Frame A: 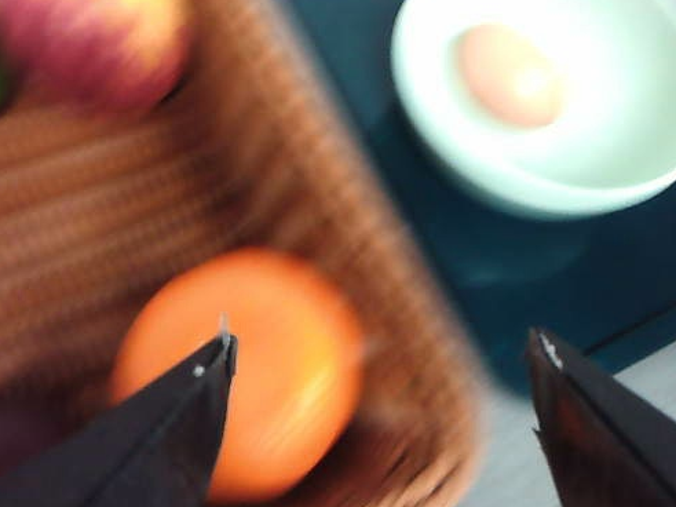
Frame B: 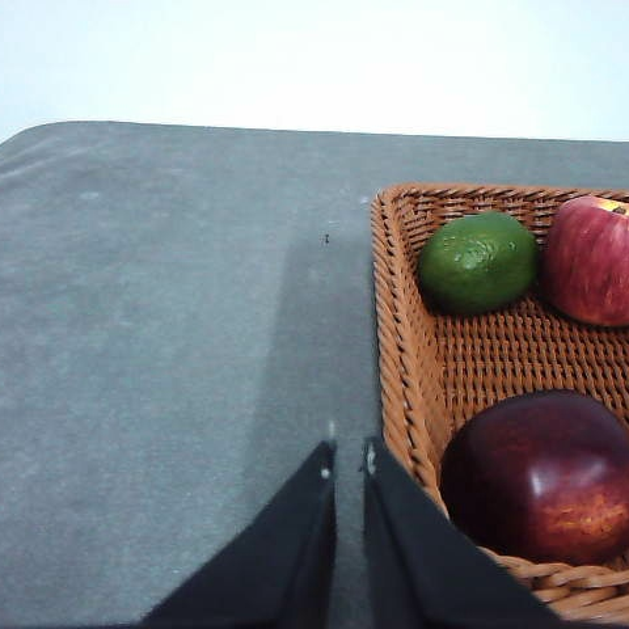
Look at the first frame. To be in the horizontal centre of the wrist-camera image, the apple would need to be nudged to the right.
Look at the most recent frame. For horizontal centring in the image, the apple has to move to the left.
